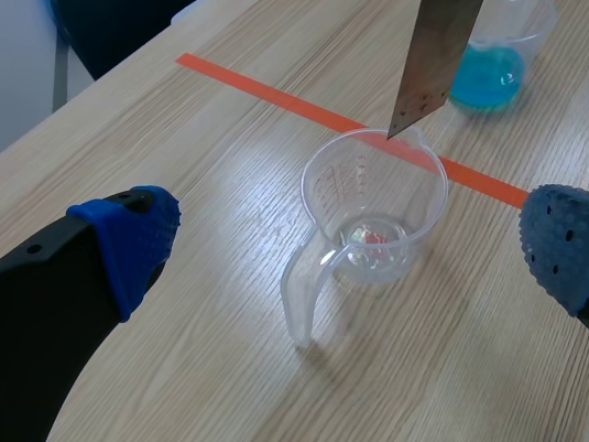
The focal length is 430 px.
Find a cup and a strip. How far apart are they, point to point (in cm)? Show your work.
Cup: pixel (372, 191), depth ≈ 35.6 cm
Strip: pixel (514, 196), depth ≈ 36.1 cm
Gap in the image plane ≈ 12.0 cm
Depth gap = 36.1 − 35.6 = 0.5 cm
Distance = √(gap in the image plane² + depth gap²) = √(12.0² + 0.5²) = 12.0 cm
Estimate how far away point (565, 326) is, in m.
0.29
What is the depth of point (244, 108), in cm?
45.8
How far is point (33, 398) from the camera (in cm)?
7.0
